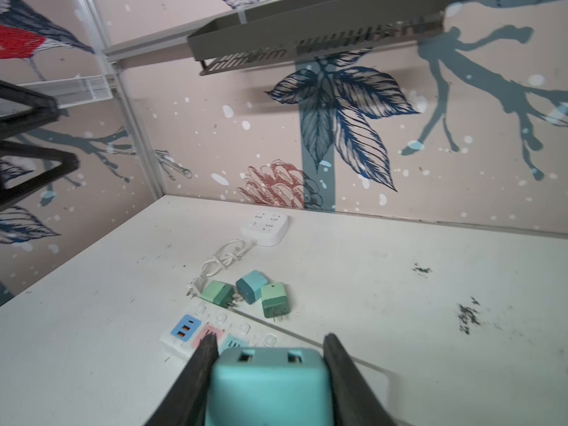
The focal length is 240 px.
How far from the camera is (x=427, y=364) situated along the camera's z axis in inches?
12.29

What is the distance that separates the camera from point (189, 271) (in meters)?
0.493

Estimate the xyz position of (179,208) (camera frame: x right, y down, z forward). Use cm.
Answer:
(-32.9, -1.4, 72.9)

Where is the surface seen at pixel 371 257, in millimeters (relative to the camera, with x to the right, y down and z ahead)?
(166, 80, 473)

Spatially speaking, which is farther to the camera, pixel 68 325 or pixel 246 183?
pixel 246 183

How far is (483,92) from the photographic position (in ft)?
1.448

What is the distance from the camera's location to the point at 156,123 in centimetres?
74.1

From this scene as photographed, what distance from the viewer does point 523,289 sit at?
385 mm

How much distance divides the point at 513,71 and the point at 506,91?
0.028 meters

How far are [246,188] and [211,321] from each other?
0.440 m

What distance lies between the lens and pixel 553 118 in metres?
0.424

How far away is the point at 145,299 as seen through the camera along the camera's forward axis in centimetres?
44.2

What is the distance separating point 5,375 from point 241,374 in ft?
1.731

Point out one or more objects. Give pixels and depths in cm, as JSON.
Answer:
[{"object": "teal plug", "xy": [268, 383], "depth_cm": 7.6}]

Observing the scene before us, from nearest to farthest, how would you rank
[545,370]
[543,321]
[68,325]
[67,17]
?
[545,370] < [543,321] < [68,325] < [67,17]

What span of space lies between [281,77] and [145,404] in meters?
0.607

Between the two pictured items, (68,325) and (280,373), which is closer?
(280,373)

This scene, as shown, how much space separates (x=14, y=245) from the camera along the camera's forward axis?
52.8cm
